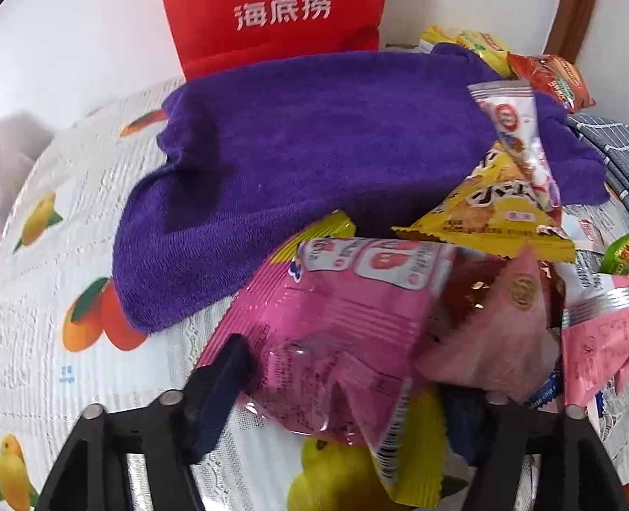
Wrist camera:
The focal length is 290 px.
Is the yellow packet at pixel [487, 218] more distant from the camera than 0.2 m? no
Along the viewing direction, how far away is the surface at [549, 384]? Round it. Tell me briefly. 0.09 m.
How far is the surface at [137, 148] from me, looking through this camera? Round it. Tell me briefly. The depth is 0.24 m.
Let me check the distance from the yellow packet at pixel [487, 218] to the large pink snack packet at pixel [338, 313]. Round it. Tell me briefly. About 0.06 m apart.
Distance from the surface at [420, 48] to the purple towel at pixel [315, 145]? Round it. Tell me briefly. It comes to 0.31 m.
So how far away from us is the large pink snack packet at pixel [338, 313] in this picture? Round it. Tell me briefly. 0.09 m from the camera.
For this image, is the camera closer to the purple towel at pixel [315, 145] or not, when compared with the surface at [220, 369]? no
